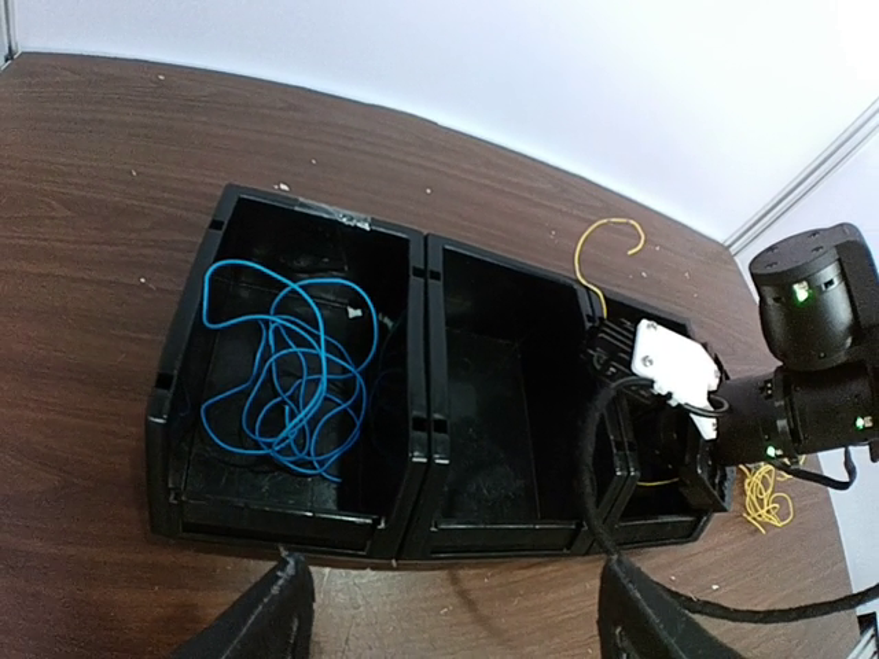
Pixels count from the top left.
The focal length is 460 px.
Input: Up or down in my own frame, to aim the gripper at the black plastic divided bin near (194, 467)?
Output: down
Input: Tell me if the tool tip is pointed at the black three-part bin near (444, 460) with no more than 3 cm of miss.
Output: nope
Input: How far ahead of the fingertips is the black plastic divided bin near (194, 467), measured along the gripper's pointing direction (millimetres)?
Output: 106
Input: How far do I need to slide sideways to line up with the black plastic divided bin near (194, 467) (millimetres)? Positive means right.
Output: -141
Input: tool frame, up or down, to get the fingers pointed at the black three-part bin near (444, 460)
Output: down
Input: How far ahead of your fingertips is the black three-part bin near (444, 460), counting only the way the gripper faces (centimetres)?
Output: 9.9
